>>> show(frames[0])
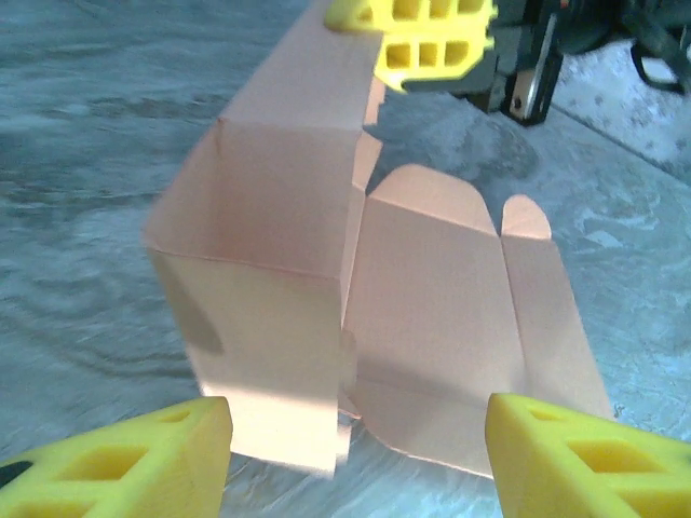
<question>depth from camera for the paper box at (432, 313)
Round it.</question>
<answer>approx. 23 centimetres</answer>
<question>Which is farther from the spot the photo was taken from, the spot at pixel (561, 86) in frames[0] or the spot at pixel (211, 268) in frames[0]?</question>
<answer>the spot at pixel (561, 86) in frames[0]</answer>
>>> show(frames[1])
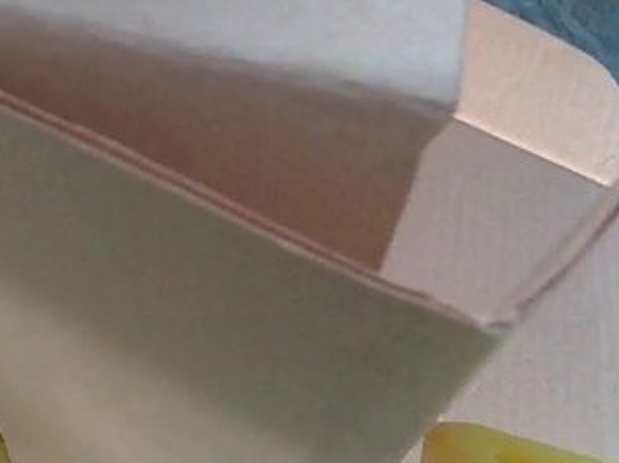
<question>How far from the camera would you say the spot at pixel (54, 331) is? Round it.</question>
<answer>approx. 7 centimetres</answer>
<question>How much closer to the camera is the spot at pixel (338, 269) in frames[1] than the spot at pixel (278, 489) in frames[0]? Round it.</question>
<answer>10 centimetres</answer>
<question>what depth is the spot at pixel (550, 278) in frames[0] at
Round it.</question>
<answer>approx. 28 centimetres</answer>
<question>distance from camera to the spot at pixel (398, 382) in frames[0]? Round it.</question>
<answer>approx. 20 centimetres</answer>
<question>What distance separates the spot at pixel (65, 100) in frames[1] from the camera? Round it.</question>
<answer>approx. 5 centimetres</answer>
